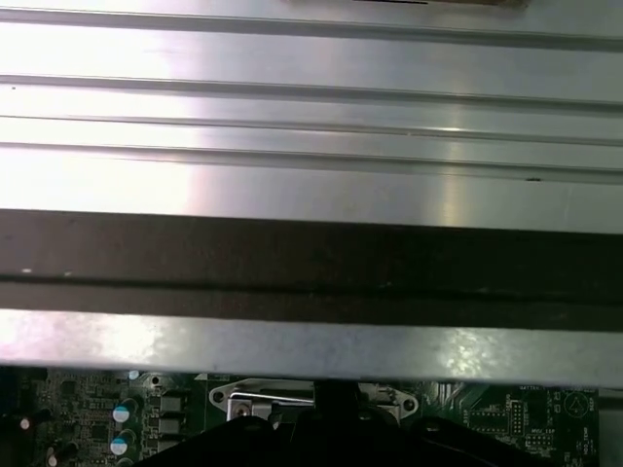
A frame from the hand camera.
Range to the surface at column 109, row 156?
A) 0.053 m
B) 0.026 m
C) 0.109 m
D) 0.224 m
D
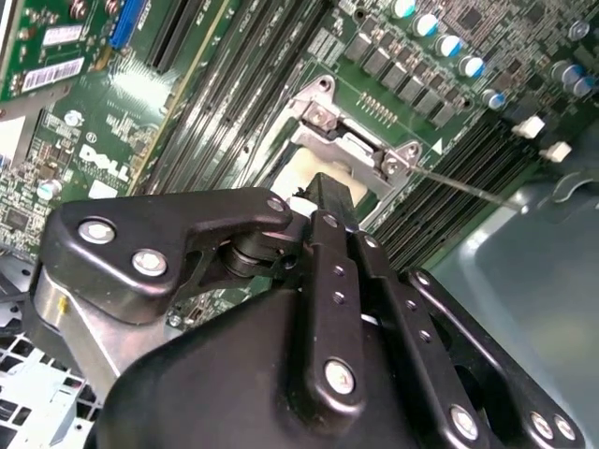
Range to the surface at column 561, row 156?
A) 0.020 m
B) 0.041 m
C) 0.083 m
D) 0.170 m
D
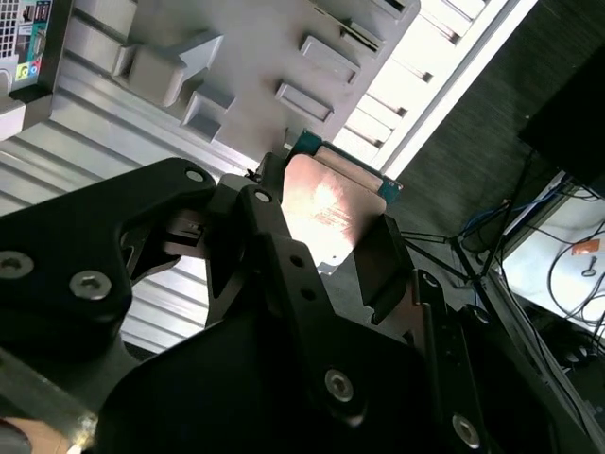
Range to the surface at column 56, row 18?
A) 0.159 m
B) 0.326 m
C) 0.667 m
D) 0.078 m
B
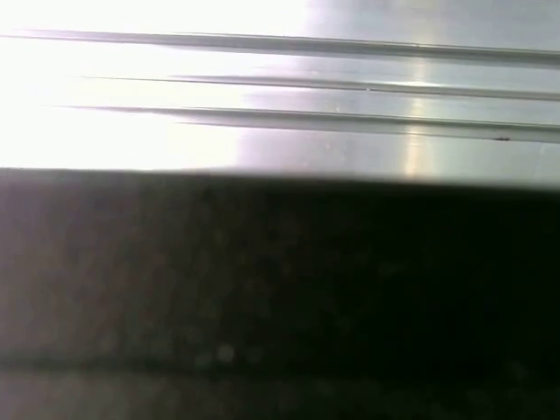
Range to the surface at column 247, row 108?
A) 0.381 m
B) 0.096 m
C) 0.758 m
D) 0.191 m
D
